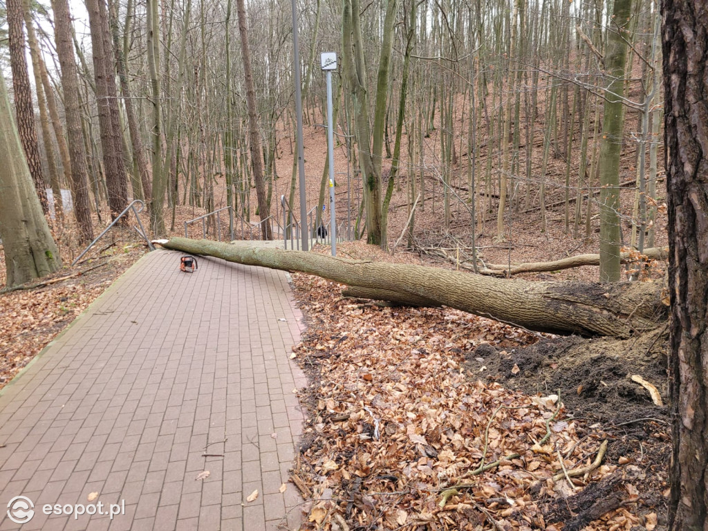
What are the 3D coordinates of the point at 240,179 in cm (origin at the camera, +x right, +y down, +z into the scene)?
(-712, -539, 2716)

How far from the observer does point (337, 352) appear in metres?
5.69

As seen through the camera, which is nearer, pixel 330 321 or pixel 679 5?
pixel 679 5

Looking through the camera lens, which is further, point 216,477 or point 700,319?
point 216,477

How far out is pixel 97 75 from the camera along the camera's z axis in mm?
13570

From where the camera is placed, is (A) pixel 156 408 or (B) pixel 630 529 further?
(A) pixel 156 408

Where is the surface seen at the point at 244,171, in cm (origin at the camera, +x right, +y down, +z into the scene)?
(-736, -633, 2912)

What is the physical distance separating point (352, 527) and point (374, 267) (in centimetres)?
449

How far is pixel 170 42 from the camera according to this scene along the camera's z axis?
61.0 feet

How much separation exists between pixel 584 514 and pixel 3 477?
4.38 m

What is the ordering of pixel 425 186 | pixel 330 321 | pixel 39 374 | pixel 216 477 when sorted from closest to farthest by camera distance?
pixel 216 477
pixel 39 374
pixel 330 321
pixel 425 186

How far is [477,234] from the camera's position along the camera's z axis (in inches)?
697

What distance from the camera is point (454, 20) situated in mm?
21031

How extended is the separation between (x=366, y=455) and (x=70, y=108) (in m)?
14.2

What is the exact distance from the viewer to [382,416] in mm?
4020

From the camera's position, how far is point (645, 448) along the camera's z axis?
2.80 metres

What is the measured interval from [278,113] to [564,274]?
63.6 ft

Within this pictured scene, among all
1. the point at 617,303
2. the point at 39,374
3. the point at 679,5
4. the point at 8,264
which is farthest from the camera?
the point at 8,264

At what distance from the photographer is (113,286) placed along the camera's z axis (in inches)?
345

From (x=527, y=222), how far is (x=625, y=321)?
1537 centimetres

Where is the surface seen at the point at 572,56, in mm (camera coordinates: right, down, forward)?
(12026, -11530, 23922)

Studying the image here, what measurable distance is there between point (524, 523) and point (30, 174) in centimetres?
1262

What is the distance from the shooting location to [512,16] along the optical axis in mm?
14148
